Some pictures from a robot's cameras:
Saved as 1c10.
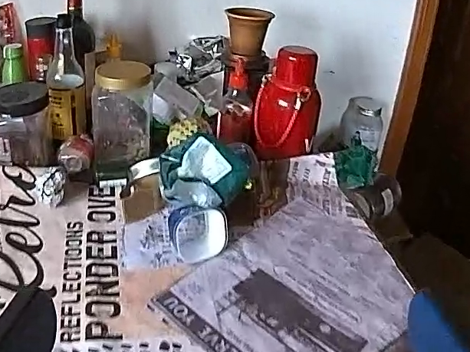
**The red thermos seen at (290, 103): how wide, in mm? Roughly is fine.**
That'd be about 102 millimetres.

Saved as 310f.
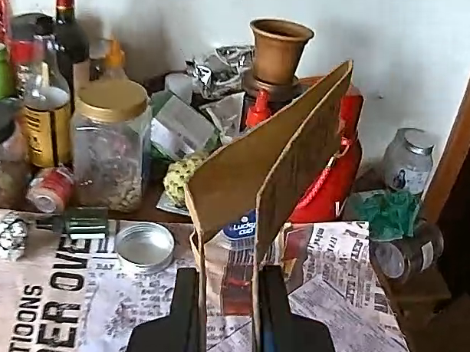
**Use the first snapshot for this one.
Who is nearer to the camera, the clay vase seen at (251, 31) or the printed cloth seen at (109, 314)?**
Going with the printed cloth.

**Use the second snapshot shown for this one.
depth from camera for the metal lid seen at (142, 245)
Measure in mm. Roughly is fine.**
Its depth is about 558 millimetres.

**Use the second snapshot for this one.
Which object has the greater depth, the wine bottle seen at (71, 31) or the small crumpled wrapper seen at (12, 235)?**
The farther one is the wine bottle.

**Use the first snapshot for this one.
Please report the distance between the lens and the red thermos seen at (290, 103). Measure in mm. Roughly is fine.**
About 713 millimetres from the camera.

